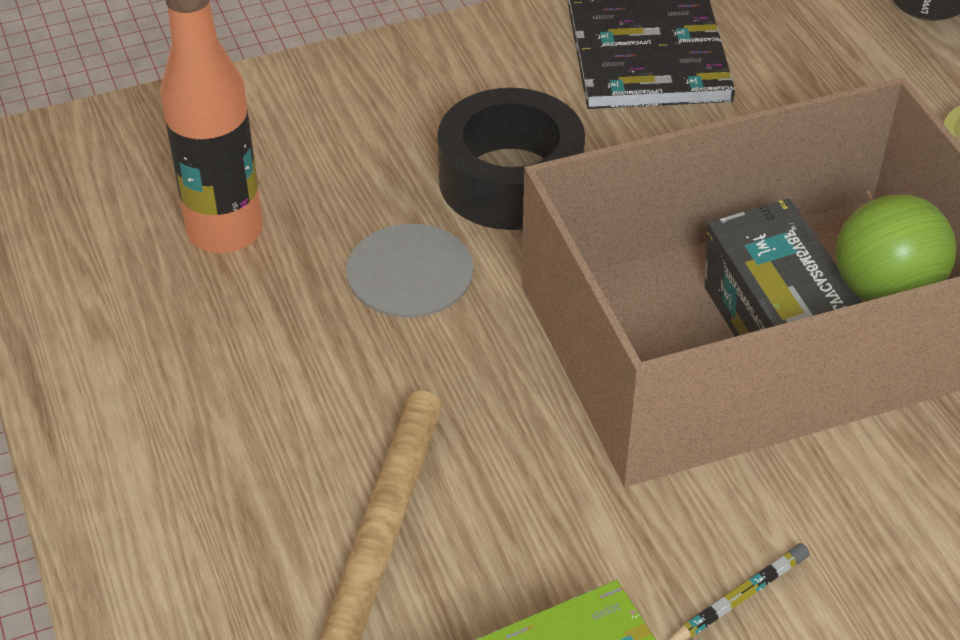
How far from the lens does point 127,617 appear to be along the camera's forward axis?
1.021 m

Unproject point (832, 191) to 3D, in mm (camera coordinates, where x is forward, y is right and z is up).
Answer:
(1254, 273, 100)

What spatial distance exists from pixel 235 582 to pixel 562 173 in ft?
1.185

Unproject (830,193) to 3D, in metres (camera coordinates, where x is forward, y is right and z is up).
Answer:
(1.255, 0.272, 0.098)

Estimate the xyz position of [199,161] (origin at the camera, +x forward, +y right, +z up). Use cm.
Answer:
(117.5, -20.4, 11.5)

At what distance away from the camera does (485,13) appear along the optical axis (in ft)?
4.756

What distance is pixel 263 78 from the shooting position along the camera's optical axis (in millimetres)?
1387

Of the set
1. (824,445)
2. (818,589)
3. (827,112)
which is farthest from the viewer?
(827,112)

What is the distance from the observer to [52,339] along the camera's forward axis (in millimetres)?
1182

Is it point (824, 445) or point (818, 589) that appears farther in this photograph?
point (824, 445)

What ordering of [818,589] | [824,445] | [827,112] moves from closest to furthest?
[818,589] < [824,445] < [827,112]

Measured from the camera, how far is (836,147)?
121.9 cm

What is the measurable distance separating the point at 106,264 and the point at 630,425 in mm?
442

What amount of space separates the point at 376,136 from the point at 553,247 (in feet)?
0.925

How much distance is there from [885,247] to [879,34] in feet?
1.407

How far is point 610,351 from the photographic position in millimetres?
1044

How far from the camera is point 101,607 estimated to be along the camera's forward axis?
1.026m

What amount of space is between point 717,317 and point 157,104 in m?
0.512

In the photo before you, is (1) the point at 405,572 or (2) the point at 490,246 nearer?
(1) the point at 405,572

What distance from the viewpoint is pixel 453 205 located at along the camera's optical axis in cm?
127.1

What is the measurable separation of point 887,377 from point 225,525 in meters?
0.458

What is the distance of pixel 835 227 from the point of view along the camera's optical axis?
1257mm

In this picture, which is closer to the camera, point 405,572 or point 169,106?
point 405,572
